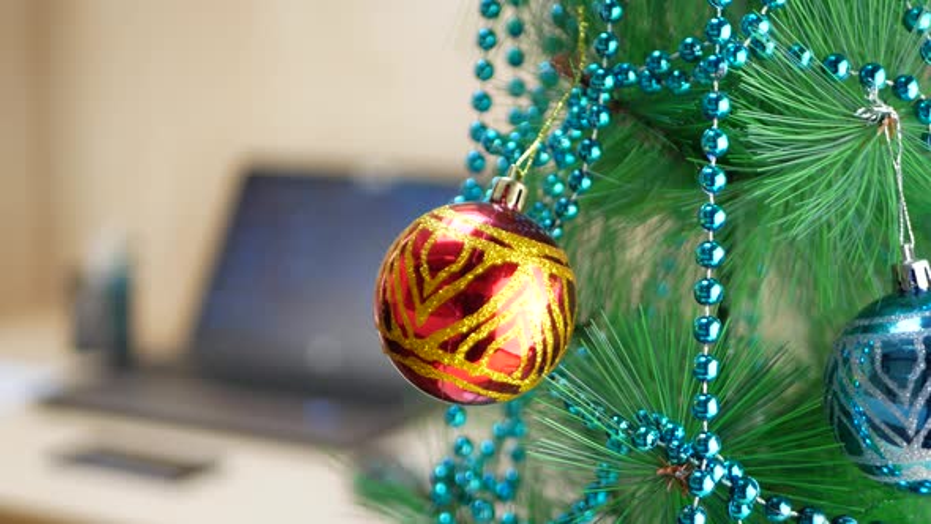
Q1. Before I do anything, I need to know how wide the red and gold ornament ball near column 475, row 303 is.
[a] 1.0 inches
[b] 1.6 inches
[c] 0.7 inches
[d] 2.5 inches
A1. d

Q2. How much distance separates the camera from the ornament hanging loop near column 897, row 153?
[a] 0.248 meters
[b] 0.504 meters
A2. b

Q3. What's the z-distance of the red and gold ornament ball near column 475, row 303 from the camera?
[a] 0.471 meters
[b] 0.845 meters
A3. a

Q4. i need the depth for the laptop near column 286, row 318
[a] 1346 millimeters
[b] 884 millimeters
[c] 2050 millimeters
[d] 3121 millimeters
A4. a

